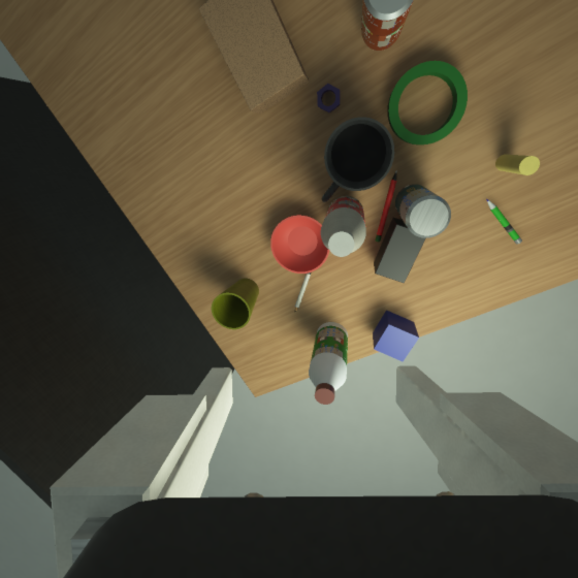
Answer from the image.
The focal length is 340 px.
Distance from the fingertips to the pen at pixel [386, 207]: 45 centimeters.
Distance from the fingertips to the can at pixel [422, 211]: 33 centimeters.
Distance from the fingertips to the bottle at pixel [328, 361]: 39 centimeters.
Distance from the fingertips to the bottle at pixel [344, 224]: 29 centimeters.
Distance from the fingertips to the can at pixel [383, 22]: 39 centimeters.
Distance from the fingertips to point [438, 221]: 34 centimeters.
